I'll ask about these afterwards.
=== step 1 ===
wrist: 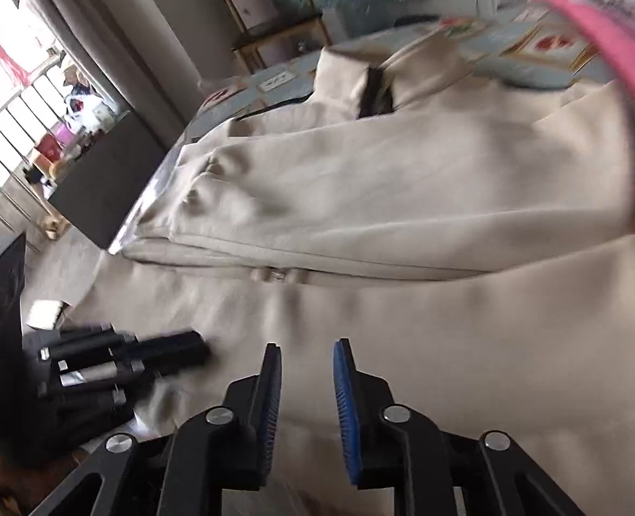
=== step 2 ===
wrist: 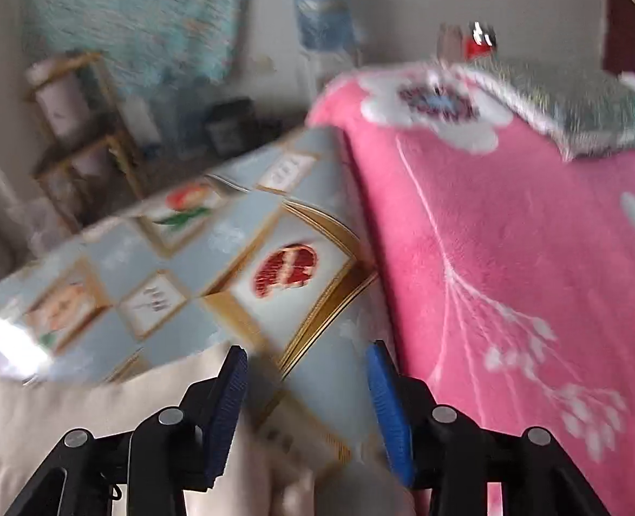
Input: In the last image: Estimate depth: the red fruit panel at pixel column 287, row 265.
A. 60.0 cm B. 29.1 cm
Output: B
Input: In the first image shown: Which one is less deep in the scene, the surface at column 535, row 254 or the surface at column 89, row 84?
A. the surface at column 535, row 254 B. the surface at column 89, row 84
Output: A
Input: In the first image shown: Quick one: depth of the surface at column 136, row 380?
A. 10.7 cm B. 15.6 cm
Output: B
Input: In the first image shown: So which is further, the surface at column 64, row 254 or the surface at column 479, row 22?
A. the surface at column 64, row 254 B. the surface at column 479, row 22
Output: A
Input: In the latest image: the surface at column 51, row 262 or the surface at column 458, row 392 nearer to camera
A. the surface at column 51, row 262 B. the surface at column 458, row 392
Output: B
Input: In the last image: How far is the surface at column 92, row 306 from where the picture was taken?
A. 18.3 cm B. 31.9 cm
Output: B
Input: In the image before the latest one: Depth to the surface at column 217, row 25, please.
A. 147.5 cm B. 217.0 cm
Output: A
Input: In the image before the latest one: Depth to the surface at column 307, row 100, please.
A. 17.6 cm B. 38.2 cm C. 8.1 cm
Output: B
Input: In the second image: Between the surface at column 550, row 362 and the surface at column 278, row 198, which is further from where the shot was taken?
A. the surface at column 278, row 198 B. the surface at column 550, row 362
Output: A
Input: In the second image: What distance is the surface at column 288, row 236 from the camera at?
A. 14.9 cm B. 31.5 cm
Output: B
